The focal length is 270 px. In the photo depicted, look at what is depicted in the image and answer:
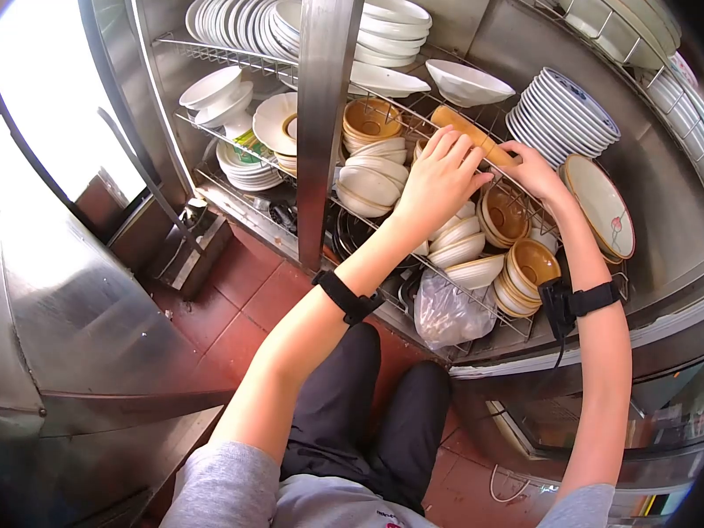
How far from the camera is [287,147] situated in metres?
0.526

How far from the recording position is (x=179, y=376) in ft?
2.541

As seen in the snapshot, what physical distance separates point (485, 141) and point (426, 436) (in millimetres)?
590

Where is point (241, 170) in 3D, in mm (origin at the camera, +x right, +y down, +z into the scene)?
(-365, -313, 812)

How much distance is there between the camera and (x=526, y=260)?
0.484 meters

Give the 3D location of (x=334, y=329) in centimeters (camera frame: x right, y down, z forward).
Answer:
(-1.8, 6.9, 27.9)

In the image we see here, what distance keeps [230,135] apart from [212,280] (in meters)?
0.488

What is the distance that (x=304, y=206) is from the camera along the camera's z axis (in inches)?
22.47

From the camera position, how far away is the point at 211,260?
2.699ft

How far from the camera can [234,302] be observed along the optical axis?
0.832 meters

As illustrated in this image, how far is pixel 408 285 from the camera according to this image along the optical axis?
74.8 cm

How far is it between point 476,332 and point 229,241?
0.846 meters

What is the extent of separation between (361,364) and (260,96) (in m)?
0.715

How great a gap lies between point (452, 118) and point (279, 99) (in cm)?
42.6

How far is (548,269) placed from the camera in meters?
0.464

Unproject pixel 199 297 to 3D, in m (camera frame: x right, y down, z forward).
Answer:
(-0.518, 0.114, 0.812)

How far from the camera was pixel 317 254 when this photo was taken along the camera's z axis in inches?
28.27

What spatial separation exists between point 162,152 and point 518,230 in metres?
1.016
